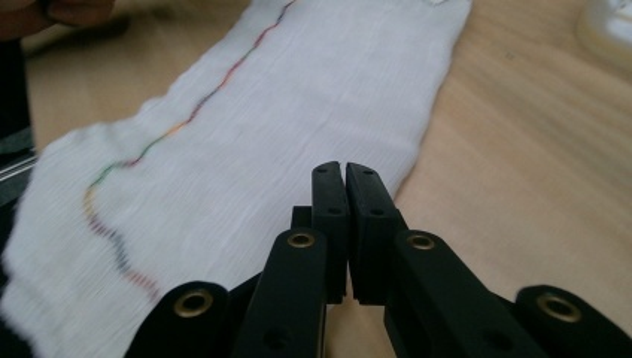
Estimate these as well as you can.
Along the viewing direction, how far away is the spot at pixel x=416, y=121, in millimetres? 161
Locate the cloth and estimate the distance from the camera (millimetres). x=298, y=96, 180 mm
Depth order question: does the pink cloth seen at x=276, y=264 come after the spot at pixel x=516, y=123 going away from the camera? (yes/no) Not in the image.
